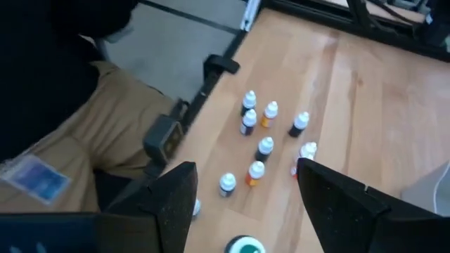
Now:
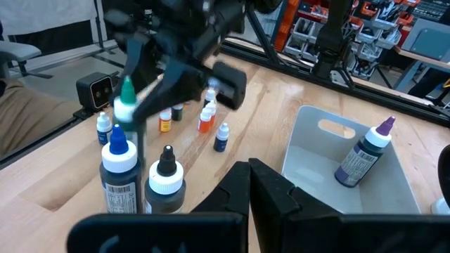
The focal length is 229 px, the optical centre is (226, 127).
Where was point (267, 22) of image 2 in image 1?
out of view
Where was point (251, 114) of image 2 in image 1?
[348, 134]
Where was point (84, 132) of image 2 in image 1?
hidden
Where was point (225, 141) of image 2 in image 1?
hidden
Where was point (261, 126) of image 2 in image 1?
[364, 154]
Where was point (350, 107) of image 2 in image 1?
out of view
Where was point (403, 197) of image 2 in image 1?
out of view
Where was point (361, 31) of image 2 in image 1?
out of view
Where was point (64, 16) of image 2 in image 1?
out of view
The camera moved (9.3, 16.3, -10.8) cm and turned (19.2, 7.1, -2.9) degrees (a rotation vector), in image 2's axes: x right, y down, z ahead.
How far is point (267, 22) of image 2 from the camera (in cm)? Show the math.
Match in image 1: out of view, so can't triangulate
Depth by eye ≈ 245.9 cm
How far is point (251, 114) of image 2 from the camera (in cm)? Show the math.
Match in image 1: (348, 134)
Lens distortion: small
Corrected for the turn = (348, 134) rotated by (-19.2, -7.1, 2.9) degrees = (318, 218)
Shift in y = 218 - 114 = 104 px
Pixels from centre = 218 - 127 = 91 px
Depth = (focal length * move down - pixels from centre * move ahead) / shift = (229 * 16.3 - 91 * (-10.8)) / 104 = (3732.7 - (-982.8)) / 104 = 4715.5 / 104 = 45.3 cm
